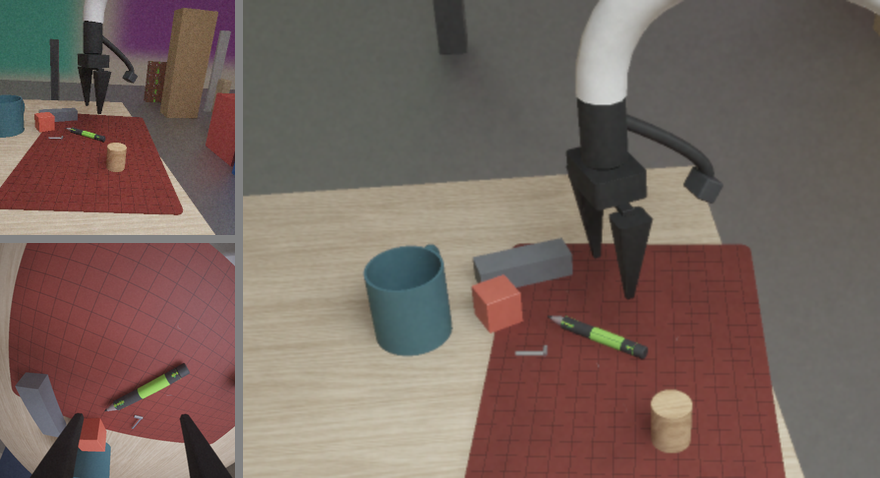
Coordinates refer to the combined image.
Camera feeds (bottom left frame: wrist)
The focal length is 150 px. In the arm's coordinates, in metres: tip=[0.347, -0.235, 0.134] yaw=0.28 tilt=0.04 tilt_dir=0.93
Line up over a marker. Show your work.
Marker: at (150, 388)
Where the gripper would land: (130, 371)
Gap right in the image ≈ 0.022 m
Gap up in the image ≈ -0.016 m
Image right, in the arm's axes = (cos(yaw), sin(yaw)) = (cos(0.28), sin(0.28)) = (0.961, 0.276)
Image up, in the arm's axes = (-sin(yaw), cos(yaw)) = (-0.276, 0.961)
Move = gap right * image right + gap up * image up = 0.022 * (0.961, 0.276) + (-0.016) * (-0.276, 0.961) = (0.026, -0.009) m
Target = tip + move = (0.347, -0.235) + (0.026, -0.009) = (0.373, -0.244) m
Length of the move = sqrt(0.026^2 + (-0.009)^2) = 0.028 m
Lined up to begin with (within 0.02 m)? 0.028 >= 0.02, so no
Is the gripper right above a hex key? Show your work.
Hex key: at (137, 421)
Where the gripper would land: (130, 371)
Gap right in the image ≈ 0.012 m
Gap up in the image ≈ -0.090 m
Image right, in the arm's axes = (cos(yaw), sin(yaw)) = (cos(0.28), sin(0.28)) = (0.961, 0.276)
Image up, in the arm's axes = (-sin(yaw), cos(yaw)) = (-0.276, 0.961)
Move = gap right * image right + gap up * image up = 0.012 * (0.961, 0.276) + (-0.090) * (-0.276, 0.961) = (0.036, -0.083) m
Target = tip + move = (0.347, -0.235) + (0.036, -0.083) = (0.383, -0.318) m
Length of the move = sqrt(0.036^2 + (-0.083)^2) = 0.090 m
Lined up (within 0.02 m)? 0.090 >= 0.02, so no
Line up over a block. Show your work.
Block: at (92, 435)
Where the gripper would land: (130, 371)
Gap right in the image ≈ -0.051 m
Gap up in the image ≈ -0.087 m
Image right, in the arm's axes = (cos(yaw), sin(yaw)) = (cos(0.28), sin(0.28)) = (0.961, 0.276)
Image up, in the arm's axes = (-sin(yaw), cos(yaw)) = (-0.276, 0.961)
Move = gap right * image right + gap up * image up = -0.051 * (0.961, 0.276) + (-0.087) * (-0.276, 0.961) = (-0.025, -0.098) m
Target = tip + move = (0.347, -0.235) + (-0.025, -0.098) = (0.322, -0.333) m
Length of the move = sqrt((-0.025)^2 + (-0.098)^2) = 0.101 m
Lined up to begin with (within 0.02 m)? 0.101 >= 0.02, so no
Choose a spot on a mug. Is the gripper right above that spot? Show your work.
Mug: at (93, 464)
Where the gripper would land: (130, 371)
Gap right in the image ≈ -0.064 m
Gap up in the image ≈ -0.160 m
Image right, in the arm's axes = (cos(yaw), sin(yaw)) = (cos(0.28), sin(0.28)) = (0.961, 0.276)
Image up, in the arm's axes = (-sin(yaw), cos(yaw)) = (-0.276, 0.961)
Move = gap right * image right + gap up * image up = -0.064 * (0.961, 0.276) + (-0.160) * (-0.276, 0.961) = (-0.017, -0.171) m
Target = tip + move = (0.347, -0.235) + (-0.017, -0.171) = (0.330, -0.406) m
Length of the move = sqrt((-0.017)^2 + (-0.171)^2) = 0.172 m
Lined up (within 0.02 m)? 0.172 >= 0.02, so no
